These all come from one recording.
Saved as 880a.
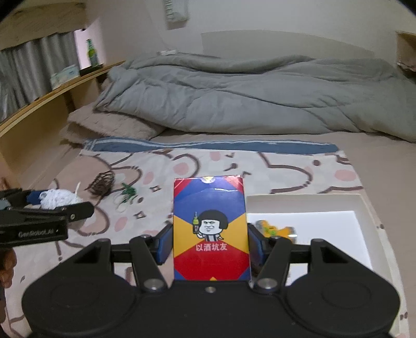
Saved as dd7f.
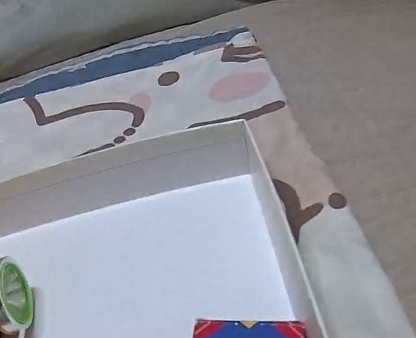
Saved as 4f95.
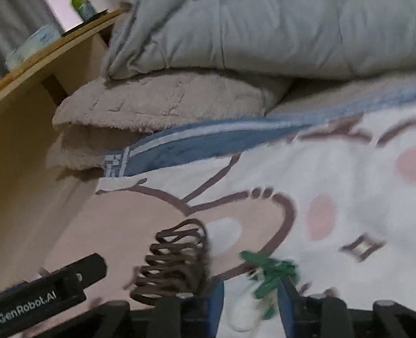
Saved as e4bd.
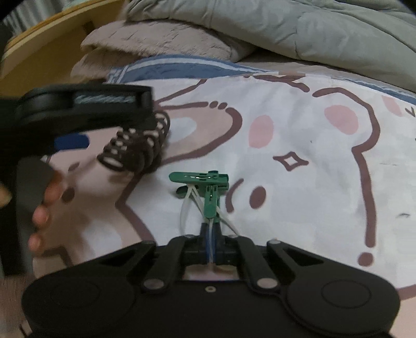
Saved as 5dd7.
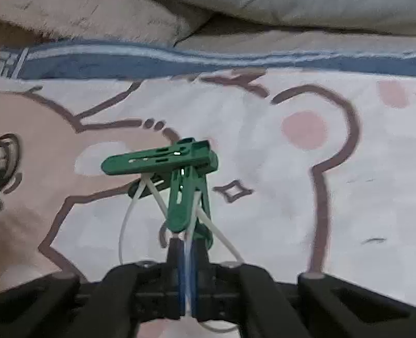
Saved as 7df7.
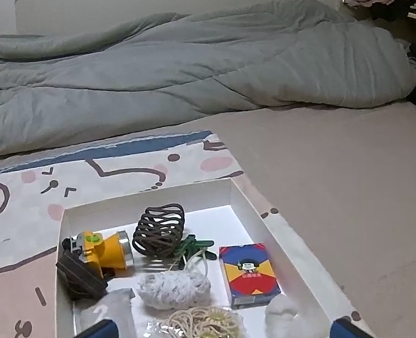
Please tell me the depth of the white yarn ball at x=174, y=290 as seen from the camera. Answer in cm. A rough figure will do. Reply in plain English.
The white yarn ball at x=174, y=290 has a depth from the camera of 35 centimeters.

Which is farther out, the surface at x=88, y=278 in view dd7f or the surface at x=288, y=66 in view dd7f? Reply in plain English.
Measured from the camera, the farther of the surface at x=88, y=278 in view dd7f and the surface at x=288, y=66 in view dd7f is the surface at x=288, y=66 in view dd7f.

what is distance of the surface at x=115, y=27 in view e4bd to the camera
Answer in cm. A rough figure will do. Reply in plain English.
The surface at x=115, y=27 in view e4bd has a depth from the camera of 32 centimeters.

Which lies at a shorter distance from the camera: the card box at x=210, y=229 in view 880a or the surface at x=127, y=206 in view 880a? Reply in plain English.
In the depth comparison of the card box at x=210, y=229 in view 880a and the surface at x=127, y=206 in view 880a, the closer one is the card box at x=210, y=229 in view 880a.

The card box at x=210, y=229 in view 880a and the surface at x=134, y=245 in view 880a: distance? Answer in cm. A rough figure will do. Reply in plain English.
The real-world distance between the card box at x=210, y=229 in view 880a and the surface at x=134, y=245 in view 880a is approximately 6 centimeters.

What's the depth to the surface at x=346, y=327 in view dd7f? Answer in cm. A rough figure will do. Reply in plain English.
The surface at x=346, y=327 in view dd7f appears at a camera distance of 19 centimeters.

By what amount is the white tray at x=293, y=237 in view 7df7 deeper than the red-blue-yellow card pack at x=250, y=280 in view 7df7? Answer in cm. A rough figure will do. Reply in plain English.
The front-to-back separation from the red-blue-yellow card pack at x=250, y=280 in view 7df7 back to the white tray at x=293, y=237 in view 7df7 is 7 centimeters.

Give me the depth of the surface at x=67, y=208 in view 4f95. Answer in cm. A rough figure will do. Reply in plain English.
Relative to the camera, the surface at x=67, y=208 in view 4f95 sits at a depth of 59 centimeters.

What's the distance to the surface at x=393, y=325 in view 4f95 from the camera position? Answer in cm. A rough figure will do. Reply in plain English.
From the look of it, the surface at x=393, y=325 in view 4f95 is 6 centimeters from the camera.

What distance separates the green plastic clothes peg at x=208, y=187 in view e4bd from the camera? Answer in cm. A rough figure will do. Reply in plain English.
Measured from the camera, the green plastic clothes peg at x=208, y=187 in view e4bd is 16 centimeters away.

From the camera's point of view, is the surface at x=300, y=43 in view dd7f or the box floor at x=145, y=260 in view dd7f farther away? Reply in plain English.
Of the box floor at x=145, y=260 in view dd7f and the surface at x=300, y=43 in view dd7f, the camera is farther from the surface at x=300, y=43 in view dd7f.

